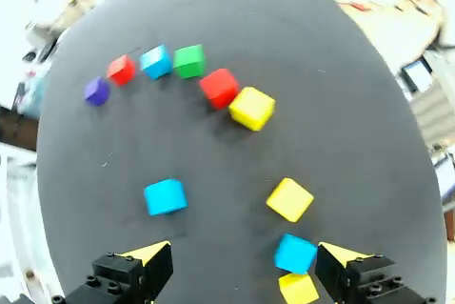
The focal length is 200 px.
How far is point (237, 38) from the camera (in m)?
0.24
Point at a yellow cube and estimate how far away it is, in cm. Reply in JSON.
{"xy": [298, 290], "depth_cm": 16.9}
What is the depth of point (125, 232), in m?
0.22
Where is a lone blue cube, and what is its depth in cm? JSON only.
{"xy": [165, 196], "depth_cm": 19.3}
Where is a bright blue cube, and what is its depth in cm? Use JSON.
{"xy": [295, 253], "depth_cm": 17.2}
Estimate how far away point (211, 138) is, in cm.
22.6
